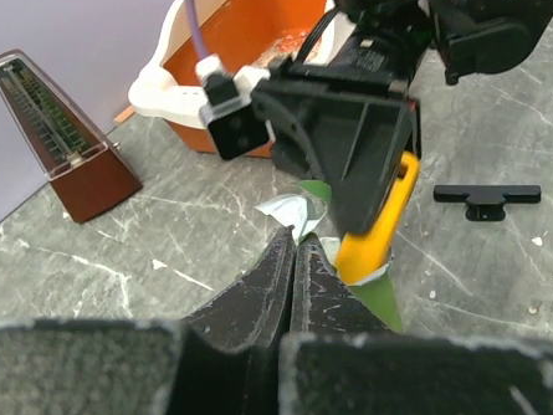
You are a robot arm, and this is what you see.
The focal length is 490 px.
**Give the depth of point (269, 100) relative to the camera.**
29 cm

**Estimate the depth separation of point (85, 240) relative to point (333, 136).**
34 cm

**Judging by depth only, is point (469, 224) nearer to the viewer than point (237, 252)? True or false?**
true

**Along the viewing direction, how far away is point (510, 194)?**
44 cm

